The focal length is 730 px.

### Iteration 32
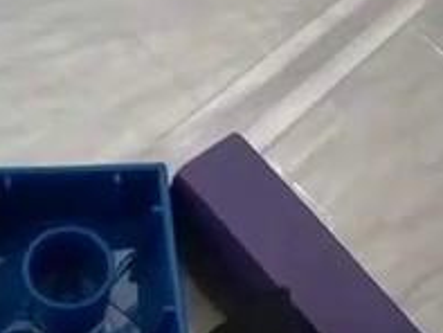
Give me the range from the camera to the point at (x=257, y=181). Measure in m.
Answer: 0.121
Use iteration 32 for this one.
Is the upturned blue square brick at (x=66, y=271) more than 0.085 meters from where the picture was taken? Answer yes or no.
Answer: Yes.

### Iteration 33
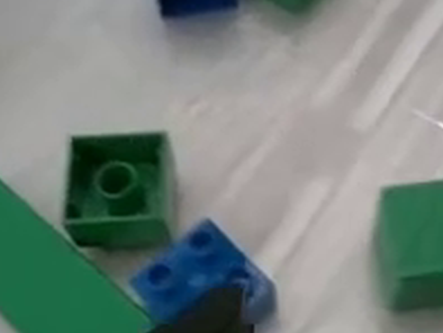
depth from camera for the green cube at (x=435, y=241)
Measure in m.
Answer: 0.208

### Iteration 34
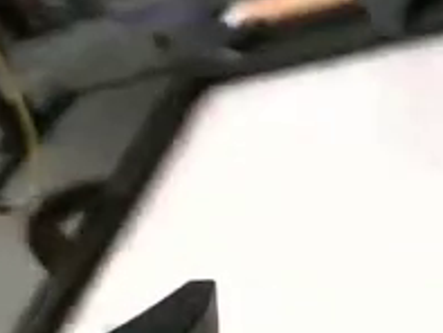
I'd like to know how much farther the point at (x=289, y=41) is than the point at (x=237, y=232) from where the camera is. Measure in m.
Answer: 0.173
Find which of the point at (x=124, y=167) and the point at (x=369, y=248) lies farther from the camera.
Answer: point at (x=124, y=167)

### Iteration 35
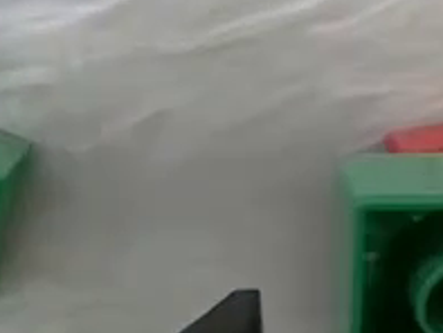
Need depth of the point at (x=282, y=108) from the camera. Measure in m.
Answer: 0.126
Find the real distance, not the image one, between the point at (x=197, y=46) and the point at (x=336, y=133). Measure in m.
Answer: 0.028

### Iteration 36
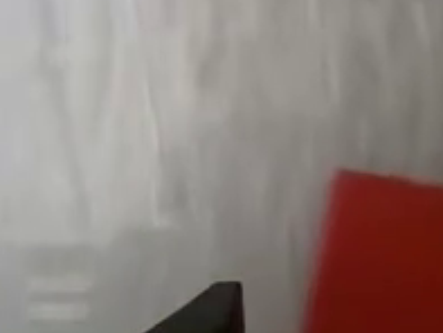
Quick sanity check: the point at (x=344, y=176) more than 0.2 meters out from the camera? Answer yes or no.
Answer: No.

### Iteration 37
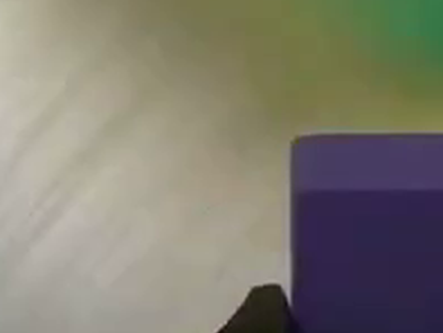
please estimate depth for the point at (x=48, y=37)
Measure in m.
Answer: 0.178
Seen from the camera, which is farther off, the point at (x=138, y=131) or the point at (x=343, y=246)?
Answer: point at (x=138, y=131)
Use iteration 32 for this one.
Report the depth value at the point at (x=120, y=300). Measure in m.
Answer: 0.113
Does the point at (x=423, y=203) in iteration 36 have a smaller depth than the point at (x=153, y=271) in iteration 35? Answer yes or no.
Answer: Yes.
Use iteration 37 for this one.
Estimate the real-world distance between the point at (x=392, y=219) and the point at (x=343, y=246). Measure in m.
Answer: 0.007
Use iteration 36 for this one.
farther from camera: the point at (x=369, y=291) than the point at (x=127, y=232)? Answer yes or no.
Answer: No.
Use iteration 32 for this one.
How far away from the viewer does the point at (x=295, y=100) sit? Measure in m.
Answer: 0.155
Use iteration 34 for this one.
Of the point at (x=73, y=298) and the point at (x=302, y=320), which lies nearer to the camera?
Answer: point at (x=302, y=320)
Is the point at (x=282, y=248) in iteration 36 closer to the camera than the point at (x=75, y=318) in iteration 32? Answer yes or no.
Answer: No.
